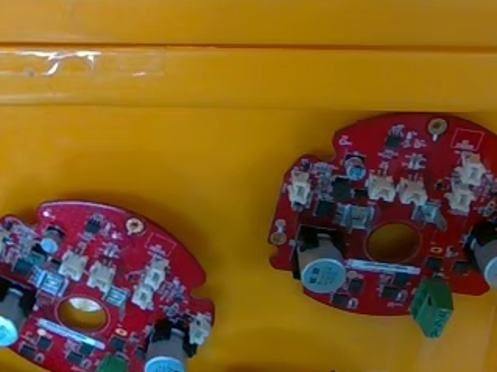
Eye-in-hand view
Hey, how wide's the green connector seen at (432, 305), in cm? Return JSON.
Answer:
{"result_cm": 1.5}
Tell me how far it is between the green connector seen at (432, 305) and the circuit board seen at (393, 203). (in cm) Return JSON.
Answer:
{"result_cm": 4.4}
